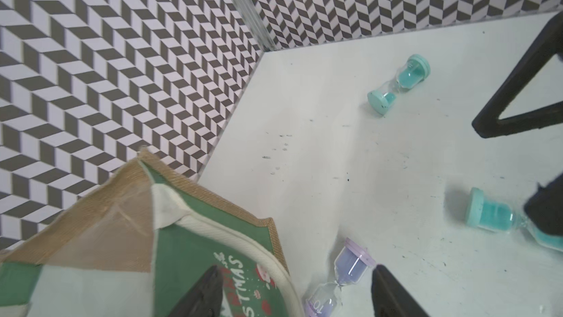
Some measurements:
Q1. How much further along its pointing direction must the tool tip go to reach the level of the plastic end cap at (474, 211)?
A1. 13.0 centimeters

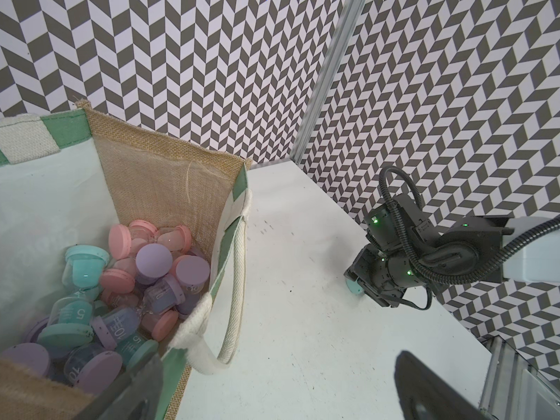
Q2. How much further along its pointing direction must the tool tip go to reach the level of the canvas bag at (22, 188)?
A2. 15.7 centimeters

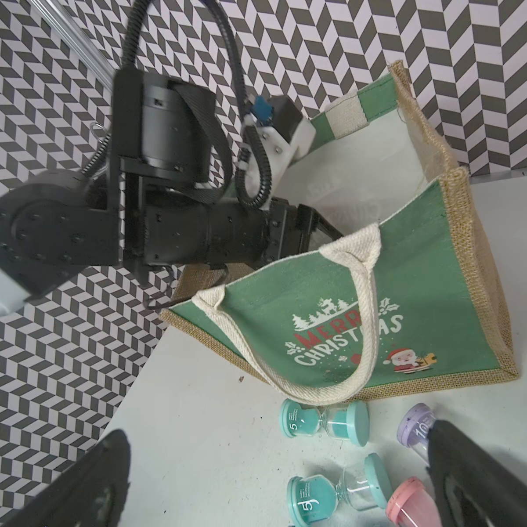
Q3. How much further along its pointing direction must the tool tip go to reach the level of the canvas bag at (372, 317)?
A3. 11.4 centimeters

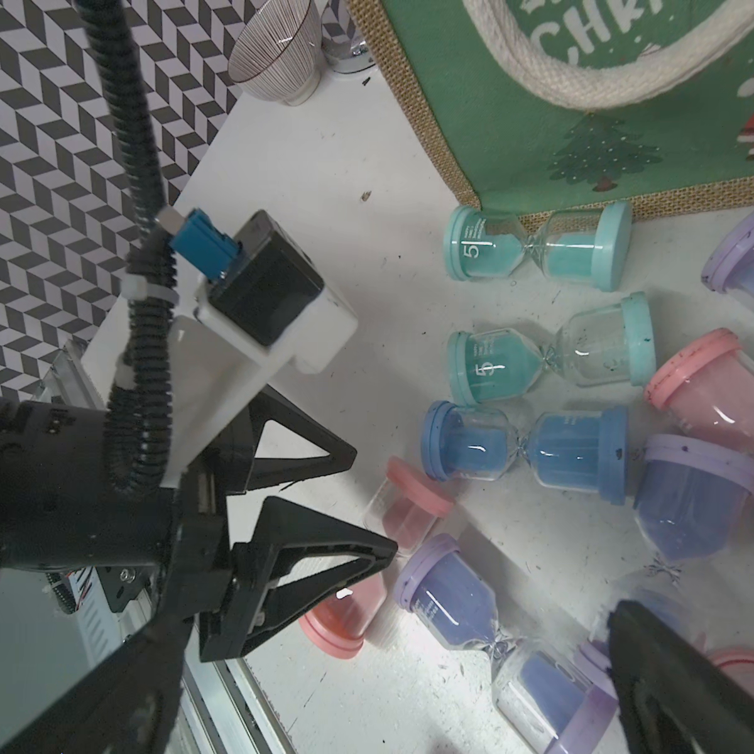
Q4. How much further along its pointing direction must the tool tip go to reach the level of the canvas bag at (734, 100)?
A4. 15.8 centimeters

